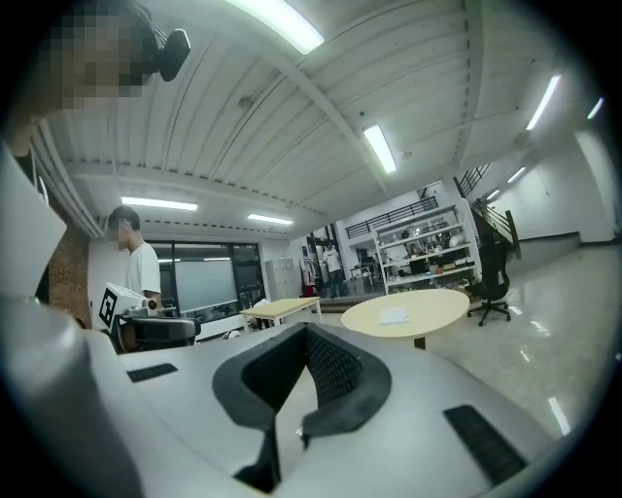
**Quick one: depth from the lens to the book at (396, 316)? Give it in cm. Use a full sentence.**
Along the camera's viewing axis, the book at (396, 316) is 87.6cm out.

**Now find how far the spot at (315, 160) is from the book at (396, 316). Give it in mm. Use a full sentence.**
distance from the book at (396, 316) to the spot at (315, 160) is roughly 2382mm

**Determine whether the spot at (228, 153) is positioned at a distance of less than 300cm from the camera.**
yes

